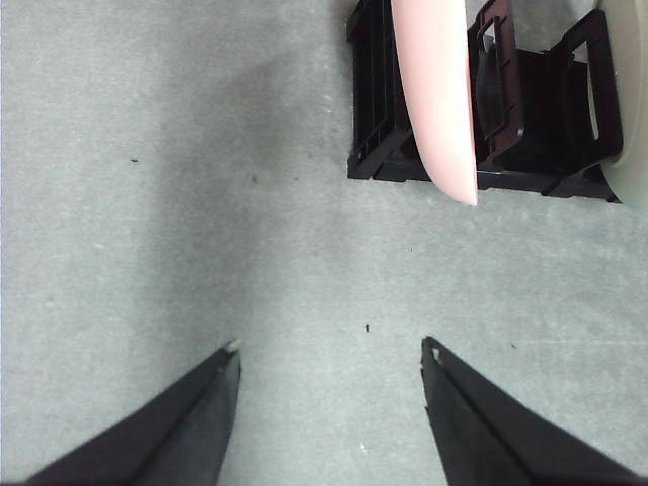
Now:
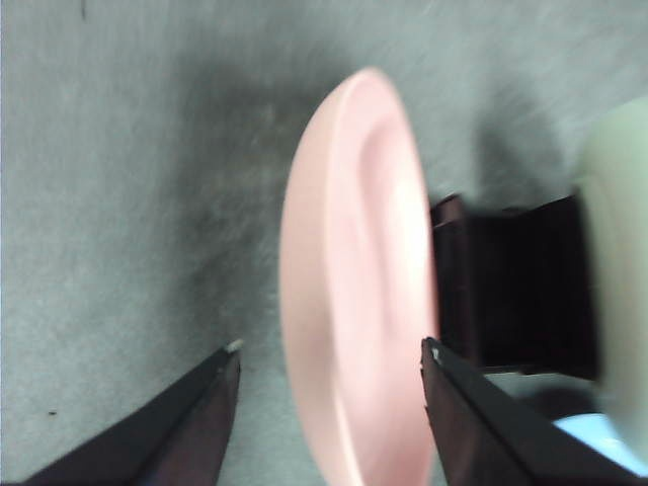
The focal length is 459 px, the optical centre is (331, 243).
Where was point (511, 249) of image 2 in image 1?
[538, 79]
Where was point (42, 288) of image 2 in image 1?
[129, 56]
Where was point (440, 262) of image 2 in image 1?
[479, 77]
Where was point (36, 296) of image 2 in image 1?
[125, 62]
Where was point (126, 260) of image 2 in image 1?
[202, 46]
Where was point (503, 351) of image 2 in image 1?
[533, 161]
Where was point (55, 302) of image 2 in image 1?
[140, 70]
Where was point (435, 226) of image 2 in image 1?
[475, 41]
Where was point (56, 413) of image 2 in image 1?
[139, 162]
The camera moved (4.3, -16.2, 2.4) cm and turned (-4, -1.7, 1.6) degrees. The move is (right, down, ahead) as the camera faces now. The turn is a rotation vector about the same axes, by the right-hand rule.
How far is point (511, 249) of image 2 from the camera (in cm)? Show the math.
Same point in image 1: (538, 79)
Lens distortion: small
Without the rotation = (538, 79) rotated by (4, 1.7, -1.6) degrees = (556, 33)
Shift in y = 33 - 249 = -216 px
Pixels from centre = 33 - 243 = -210 px
Depth = (focal length * move down - pixels from centre * move ahead) / shift = (459 * (-16.2) - (-210) * 2.4) / (-216) = (-7435.8 - (-504)) / (-216) = -6931.8 / (-216) = 32.1 cm
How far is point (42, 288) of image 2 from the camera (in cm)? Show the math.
Same point in image 1: (129, 56)
Lens distortion: small
Without the rotation = (129, 56) rotated by (4, 1.7, -1.6) degrees = (133, 26)
Shift in y = 26 - 288 = -262 px
Pixels from centre = 26 - 243 = -217 px
Depth = (focal length * move down - pixels from centre * move ahead) / shift = (459 * (-16.2) - (-217) * 2.4) / (-262) = (-7435.8 - (-520.8)) / (-262) = -6915 / (-262) = 26.4 cm
